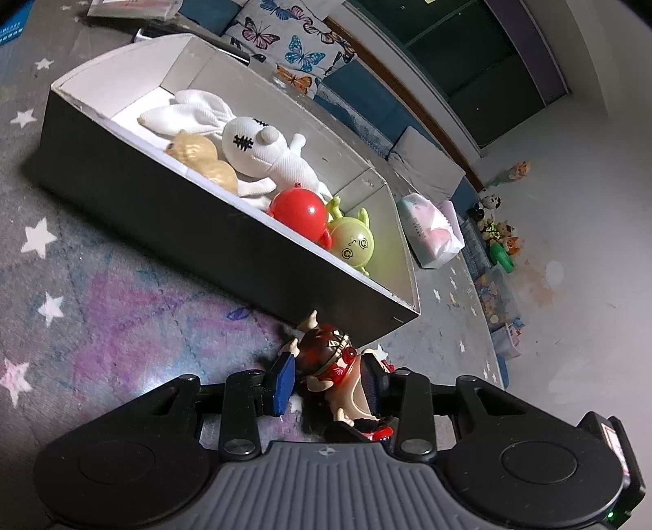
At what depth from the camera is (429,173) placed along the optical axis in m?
2.006

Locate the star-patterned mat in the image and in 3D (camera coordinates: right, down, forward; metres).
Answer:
[82,285], at (-0.138, -0.001, 0.128)

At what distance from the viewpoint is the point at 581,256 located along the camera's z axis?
1.677 metres

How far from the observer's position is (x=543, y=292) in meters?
1.864

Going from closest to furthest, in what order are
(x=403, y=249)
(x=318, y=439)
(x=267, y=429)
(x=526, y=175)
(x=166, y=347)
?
(x=166, y=347), (x=267, y=429), (x=318, y=439), (x=403, y=249), (x=526, y=175)

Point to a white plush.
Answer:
[261,151]

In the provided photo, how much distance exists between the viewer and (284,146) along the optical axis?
0.820ft

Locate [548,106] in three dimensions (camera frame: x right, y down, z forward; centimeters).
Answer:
(243.1, -199.2, 221.5)

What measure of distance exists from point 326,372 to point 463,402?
0.360ft

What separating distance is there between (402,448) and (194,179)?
13.8cm

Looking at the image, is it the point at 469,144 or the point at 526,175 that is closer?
the point at 526,175

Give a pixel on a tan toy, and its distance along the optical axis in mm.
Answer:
[204, 159], 185 mm

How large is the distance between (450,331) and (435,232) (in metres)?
0.164

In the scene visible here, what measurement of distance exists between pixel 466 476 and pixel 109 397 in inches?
6.17

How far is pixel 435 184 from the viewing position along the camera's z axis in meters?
2.057

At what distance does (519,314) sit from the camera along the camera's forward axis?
1.821 metres

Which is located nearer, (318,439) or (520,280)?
(318,439)

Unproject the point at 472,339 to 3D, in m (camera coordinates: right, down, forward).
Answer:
(0.278, 0.102, 0.534)

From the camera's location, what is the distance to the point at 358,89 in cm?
166.8

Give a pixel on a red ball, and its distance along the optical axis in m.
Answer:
[300,212], 0.226 m

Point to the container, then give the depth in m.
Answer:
(228, 245), 0.164 m

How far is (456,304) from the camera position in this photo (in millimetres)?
552
